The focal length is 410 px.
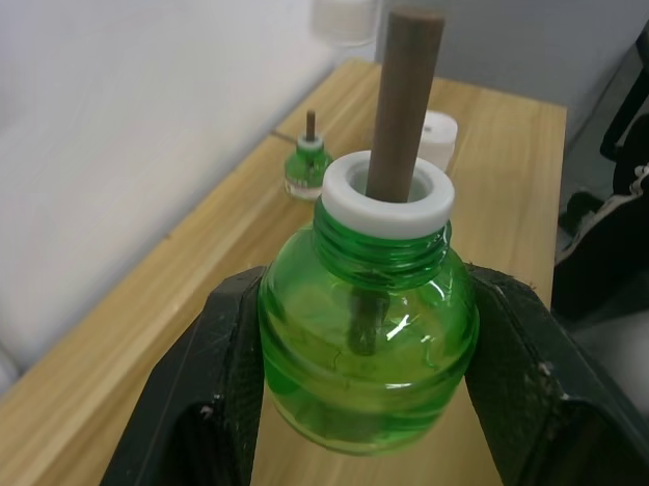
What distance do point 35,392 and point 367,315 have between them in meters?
0.264

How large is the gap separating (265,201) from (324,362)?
298mm

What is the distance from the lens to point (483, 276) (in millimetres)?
82

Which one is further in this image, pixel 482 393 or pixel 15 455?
pixel 15 455

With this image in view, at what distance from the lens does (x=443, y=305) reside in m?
0.073

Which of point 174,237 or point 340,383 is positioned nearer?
point 340,383

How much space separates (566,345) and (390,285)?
2.9 cm

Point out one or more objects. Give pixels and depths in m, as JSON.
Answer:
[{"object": "green liquid bottle", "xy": [368, 335], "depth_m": 0.070}]

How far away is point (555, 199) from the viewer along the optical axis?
37.7cm

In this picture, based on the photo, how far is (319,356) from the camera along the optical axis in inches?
2.80

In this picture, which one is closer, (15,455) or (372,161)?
(372,161)

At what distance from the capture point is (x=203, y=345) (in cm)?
6.6

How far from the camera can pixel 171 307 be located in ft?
0.938

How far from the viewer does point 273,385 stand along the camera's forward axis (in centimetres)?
8.1

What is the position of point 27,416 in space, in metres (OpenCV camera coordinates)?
(-0.172, 0.101, 0.235)

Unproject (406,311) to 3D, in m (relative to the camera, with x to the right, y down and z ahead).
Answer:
(0.014, 0.012, 0.070)

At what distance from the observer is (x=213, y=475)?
62 mm
